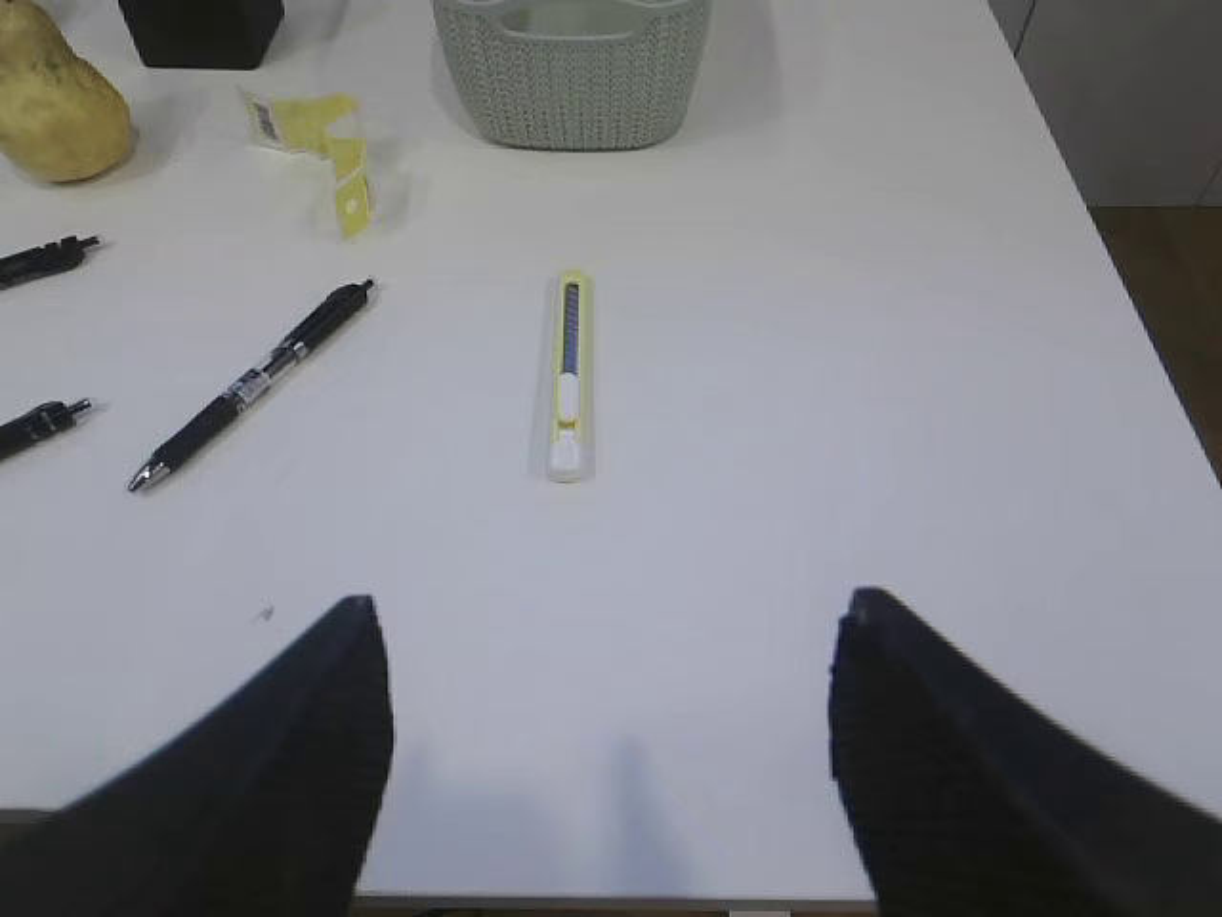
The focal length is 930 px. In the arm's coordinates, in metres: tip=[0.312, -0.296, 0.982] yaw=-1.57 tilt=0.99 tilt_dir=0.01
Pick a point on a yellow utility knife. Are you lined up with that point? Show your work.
Yellow utility knife: pixel (569, 373)
Where the gripper would land if lowered vertically: (596, 858)
Gap right in the picture ≈ -0.011 m
Gap up in the picture ≈ 0.200 m
Picture right, in the arm's axes = (cos(yaw), sin(yaw)) = (cos(-1.57), sin(-1.57)) = (0.001, -1.000)
Picture up, in the arm's axes = (-sin(yaw), cos(yaw)) = (1.000, 0.001)
Move = gap right × picture right + gap up × picture up = -0.011 × (0.001, -1.000) + 0.200 × (1.000, 0.001) = (0.200, 0.011) m
Goal = tip + move = (0.312, -0.296) + (0.200, 0.011) = (0.512, -0.285) m
Distance to move = √(0.200² + 0.011²) = 0.200 m
Lined up (within 0.02 m)? 0.200 ≥ 0.02, so no
